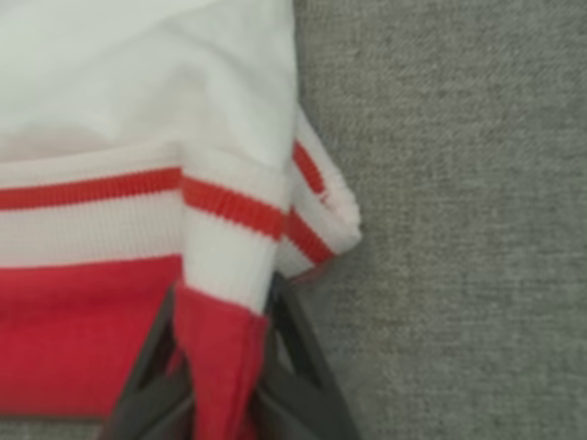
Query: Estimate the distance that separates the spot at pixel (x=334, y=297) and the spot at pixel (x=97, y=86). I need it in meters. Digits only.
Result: 0.054
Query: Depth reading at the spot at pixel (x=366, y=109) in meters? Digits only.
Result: 0.127
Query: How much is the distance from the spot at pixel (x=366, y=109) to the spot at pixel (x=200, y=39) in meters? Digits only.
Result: 0.035
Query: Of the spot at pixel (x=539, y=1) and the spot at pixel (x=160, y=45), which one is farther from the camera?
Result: spot at pixel (x=539, y=1)
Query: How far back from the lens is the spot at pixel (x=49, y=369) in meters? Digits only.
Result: 0.108
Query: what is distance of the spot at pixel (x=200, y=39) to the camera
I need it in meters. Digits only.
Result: 0.112
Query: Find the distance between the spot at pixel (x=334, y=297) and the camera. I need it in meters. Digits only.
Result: 0.114
